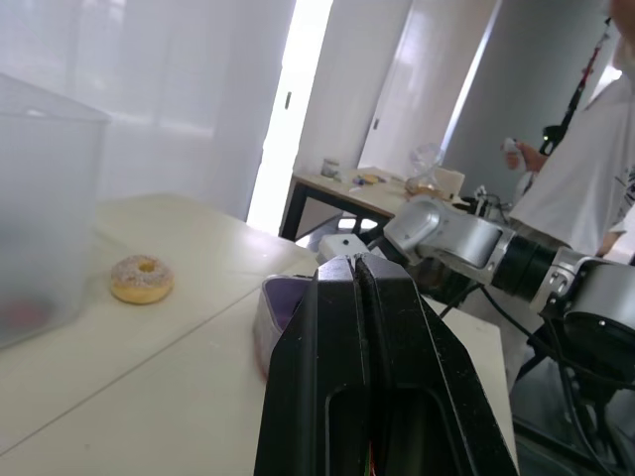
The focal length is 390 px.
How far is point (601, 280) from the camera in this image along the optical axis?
320mm

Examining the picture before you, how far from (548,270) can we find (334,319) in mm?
343

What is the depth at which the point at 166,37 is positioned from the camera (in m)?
0.894

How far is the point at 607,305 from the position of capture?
1.010 ft

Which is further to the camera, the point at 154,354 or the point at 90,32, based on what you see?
the point at 90,32

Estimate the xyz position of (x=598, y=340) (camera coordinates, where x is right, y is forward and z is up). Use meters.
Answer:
(0.230, 0.316, -0.083)

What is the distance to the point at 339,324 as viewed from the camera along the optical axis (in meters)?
0.066

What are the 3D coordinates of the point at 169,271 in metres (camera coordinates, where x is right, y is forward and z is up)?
(-0.199, 0.524, -0.042)

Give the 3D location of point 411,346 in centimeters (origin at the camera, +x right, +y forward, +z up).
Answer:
(1.5, 6.3, -1.7)

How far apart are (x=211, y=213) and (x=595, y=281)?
71.1cm

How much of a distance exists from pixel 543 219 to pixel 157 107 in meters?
1.004

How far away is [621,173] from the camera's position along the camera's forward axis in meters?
0.943

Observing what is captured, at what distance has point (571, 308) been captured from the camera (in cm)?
32.7

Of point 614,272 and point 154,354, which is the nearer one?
point 614,272

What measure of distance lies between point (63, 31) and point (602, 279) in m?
0.893

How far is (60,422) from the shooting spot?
0.311 metres

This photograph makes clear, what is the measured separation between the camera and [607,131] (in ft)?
3.075

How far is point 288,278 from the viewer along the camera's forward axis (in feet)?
1.630

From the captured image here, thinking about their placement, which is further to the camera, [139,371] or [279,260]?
[279,260]

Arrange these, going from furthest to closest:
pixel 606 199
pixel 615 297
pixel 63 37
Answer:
pixel 606 199 → pixel 63 37 → pixel 615 297

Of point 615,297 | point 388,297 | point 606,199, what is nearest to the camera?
point 388,297

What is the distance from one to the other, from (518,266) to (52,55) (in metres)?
0.826

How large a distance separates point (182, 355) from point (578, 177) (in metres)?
1.003
